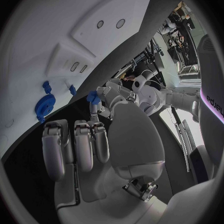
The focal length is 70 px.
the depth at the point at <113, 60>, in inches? Roughly 11.8 in from the viewpoint.
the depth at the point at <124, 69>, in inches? Roughly 58.9 in from the viewpoint.
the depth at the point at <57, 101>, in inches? Roughly 6.9 in from the viewpoint.
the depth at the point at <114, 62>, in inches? Roughly 13.2 in from the viewpoint.
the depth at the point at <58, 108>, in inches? Roughly 8.7 in from the viewpoint.
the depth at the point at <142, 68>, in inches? Roughly 55.5 in from the viewpoint.
